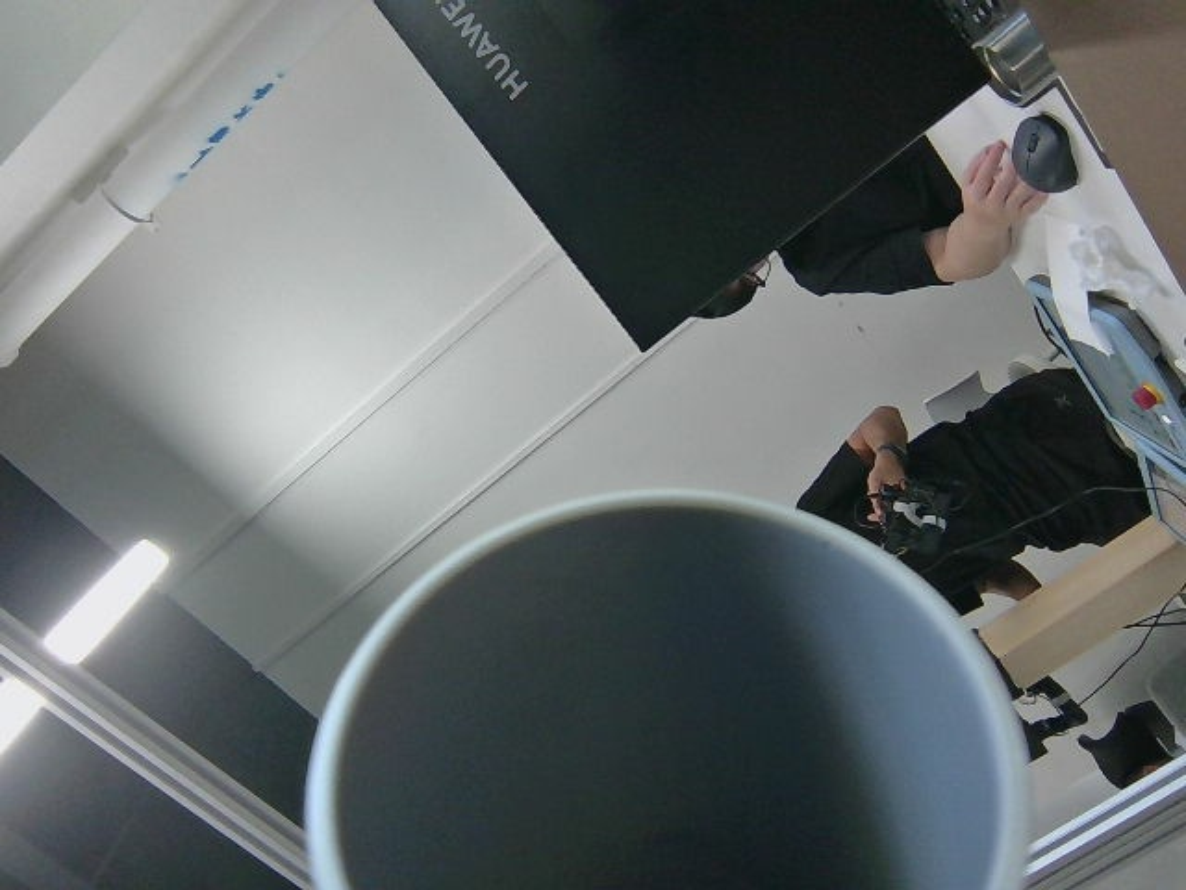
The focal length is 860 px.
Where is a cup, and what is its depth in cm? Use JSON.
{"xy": [681, 690], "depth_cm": 14.7}
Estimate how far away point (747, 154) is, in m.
0.638
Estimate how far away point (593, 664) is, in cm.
14.2
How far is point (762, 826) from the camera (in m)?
0.153
